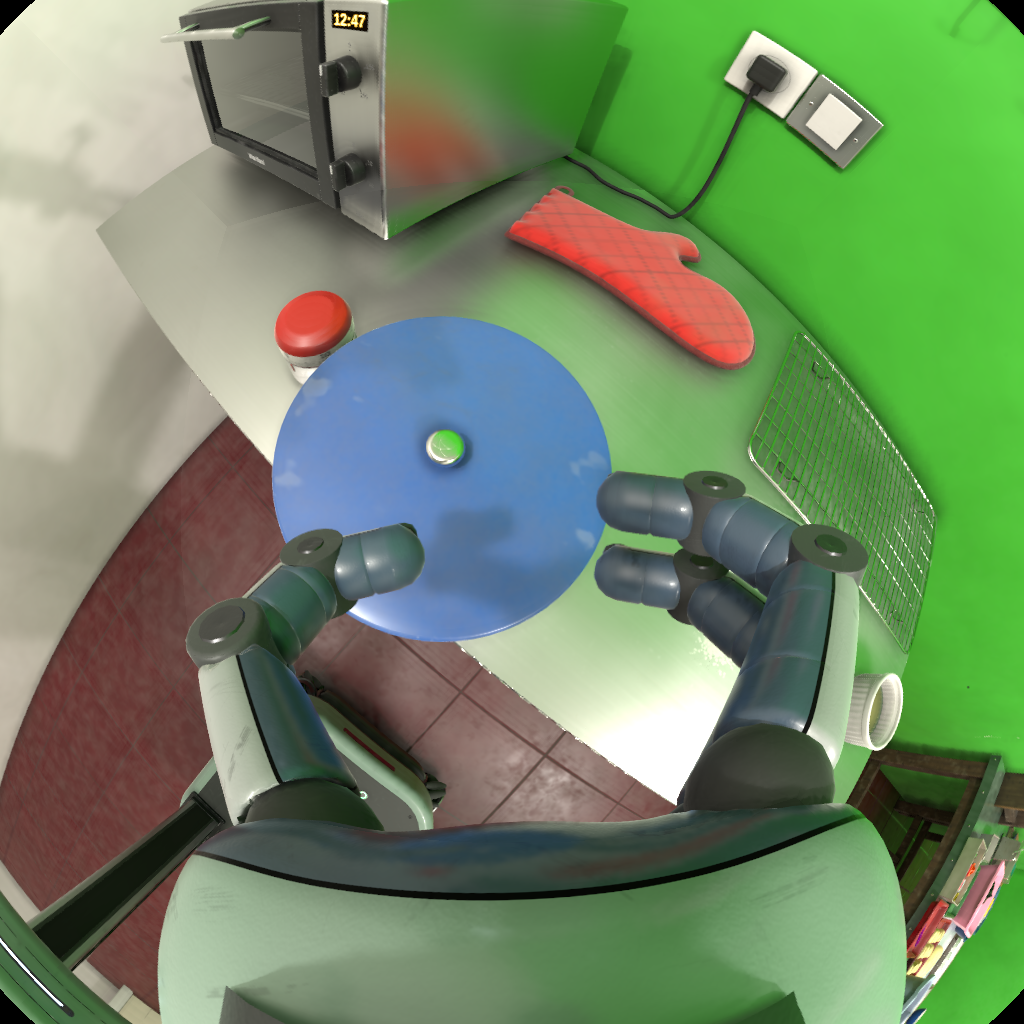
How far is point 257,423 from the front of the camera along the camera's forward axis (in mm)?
298

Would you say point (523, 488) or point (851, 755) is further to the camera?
point (851, 755)

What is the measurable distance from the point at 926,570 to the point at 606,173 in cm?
74.4

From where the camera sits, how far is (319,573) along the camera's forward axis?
0.096 meters

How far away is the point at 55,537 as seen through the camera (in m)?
0.629

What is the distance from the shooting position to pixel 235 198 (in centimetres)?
34.5

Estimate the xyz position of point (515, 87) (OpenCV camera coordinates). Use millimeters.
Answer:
(3, -406, 257)

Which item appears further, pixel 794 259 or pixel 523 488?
pixel 794 259

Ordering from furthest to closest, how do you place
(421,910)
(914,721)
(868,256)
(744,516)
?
1. (914,721)
2. (868,256)
3. (744,516)
4. (421,910)

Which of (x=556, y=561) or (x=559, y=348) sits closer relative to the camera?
(x=556, y=561)

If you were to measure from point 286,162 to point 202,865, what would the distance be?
1.848ft

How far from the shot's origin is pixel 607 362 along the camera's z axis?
1.215ft

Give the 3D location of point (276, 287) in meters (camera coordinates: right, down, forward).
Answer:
(-0.230, -0.220, 0.327)

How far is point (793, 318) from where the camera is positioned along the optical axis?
18.13 inches

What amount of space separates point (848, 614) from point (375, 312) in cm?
39.1

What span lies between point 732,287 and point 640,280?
0.181m

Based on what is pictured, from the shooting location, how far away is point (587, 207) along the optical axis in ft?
1.275

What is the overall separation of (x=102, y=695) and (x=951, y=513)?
83.71 inches

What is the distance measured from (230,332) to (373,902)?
43.1 cm

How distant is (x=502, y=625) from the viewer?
0.215 m

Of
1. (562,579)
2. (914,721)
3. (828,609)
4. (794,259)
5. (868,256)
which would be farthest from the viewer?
(914,721)

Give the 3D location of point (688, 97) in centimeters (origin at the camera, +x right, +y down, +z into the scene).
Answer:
(21.8, -51.3, 30.7)

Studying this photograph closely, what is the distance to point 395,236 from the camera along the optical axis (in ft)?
1.194
